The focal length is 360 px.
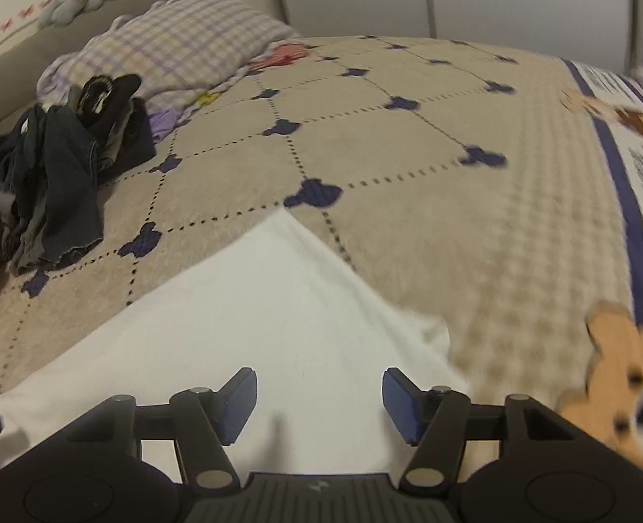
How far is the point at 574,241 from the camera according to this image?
27.4cm

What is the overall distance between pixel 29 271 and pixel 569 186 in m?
0.735

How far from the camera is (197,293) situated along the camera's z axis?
0.280 metres

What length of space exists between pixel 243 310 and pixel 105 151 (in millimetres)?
486

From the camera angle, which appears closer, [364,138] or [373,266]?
[373,266]

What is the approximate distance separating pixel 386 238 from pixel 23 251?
0.539 m

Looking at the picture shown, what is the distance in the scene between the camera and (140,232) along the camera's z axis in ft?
1.319

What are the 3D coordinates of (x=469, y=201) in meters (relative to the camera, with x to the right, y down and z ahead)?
(0.149, -0.063, 0.336)

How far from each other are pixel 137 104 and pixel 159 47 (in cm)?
20.8

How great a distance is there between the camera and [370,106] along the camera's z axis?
55.7 cm

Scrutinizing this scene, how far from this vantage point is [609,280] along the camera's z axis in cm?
23.3

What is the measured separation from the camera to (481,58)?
73.2 cm

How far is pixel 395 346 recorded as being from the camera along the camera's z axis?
0.217 m

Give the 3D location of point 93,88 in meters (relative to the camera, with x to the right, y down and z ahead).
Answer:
(-0.413, -0.327, 0.502)

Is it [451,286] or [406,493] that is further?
[451,286]

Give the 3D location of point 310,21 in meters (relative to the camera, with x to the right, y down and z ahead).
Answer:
(-0.050, -1.221, 1.522)

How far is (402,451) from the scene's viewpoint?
0.170 meters

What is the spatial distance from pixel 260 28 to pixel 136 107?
50.1 centimetres

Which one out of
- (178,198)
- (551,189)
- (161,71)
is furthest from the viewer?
(161,71)

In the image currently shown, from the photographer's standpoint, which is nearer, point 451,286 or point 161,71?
point 451,286

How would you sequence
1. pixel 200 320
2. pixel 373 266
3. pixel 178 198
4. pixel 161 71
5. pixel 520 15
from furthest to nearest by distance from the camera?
pixel 520 15, pixel 161 71, pixel 178 198, pixel 373 266, pixel 200 320

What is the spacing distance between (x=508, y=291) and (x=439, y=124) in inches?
12.55

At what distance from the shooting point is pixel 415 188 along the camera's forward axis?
368 mm
